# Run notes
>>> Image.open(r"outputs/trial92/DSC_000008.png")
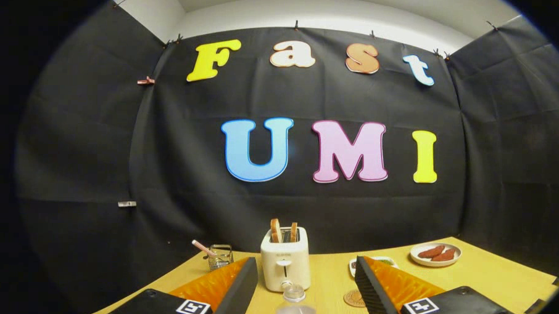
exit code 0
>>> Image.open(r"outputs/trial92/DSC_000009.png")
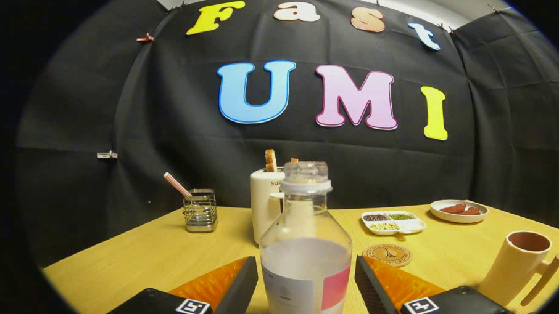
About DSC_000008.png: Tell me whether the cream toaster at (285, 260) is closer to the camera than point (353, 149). yes
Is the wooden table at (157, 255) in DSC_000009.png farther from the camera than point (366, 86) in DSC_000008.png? no
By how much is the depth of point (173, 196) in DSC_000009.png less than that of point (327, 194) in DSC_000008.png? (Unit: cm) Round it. 11 centimetres
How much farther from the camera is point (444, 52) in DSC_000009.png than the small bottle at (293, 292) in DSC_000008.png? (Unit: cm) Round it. 58 centimetres
